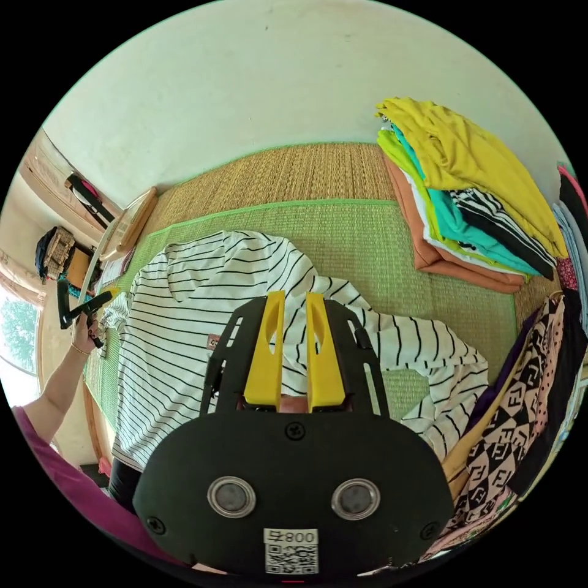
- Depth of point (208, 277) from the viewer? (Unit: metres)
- It's about 0.309 metres away.
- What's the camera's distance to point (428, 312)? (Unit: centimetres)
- The depth is 19.4 centimetres.
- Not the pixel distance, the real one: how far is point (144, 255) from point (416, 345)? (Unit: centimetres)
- About 72.1 centimetres apart.
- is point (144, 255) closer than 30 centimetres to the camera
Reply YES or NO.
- NO
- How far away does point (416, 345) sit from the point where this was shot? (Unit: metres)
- I'd estimate 0.160 metres.
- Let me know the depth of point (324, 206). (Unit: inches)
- 11.6 inches or so.
